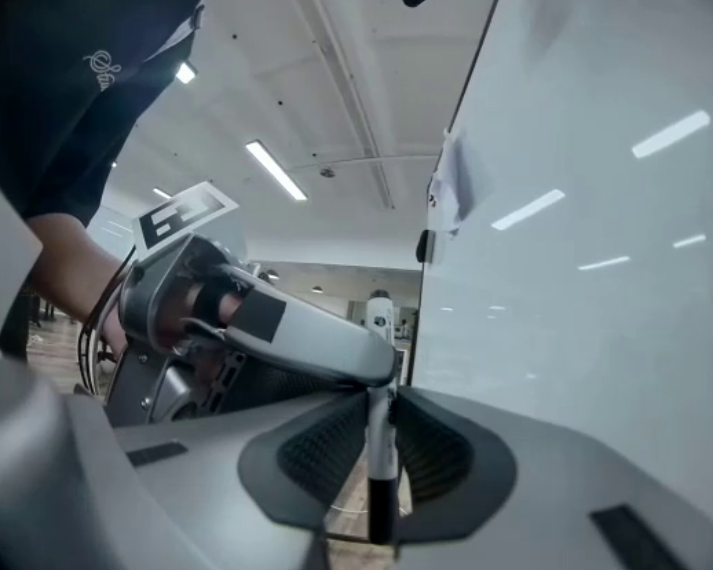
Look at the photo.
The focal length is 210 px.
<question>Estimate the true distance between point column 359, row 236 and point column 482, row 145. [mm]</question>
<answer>About 3731 mm.</answer>
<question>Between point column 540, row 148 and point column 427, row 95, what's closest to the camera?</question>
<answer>Point column 540, row 148.</answer>
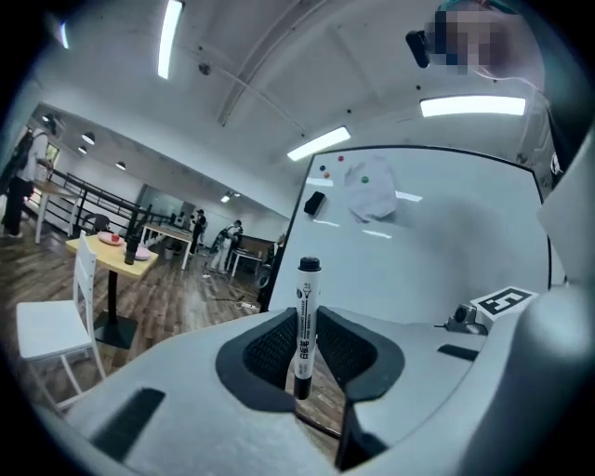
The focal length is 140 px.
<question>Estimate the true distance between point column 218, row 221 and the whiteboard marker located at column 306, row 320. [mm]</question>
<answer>About 4945 mm.</answer>
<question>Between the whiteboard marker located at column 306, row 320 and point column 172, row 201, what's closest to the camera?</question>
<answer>The whiteboard marker located at column 306, row 320.</answer>
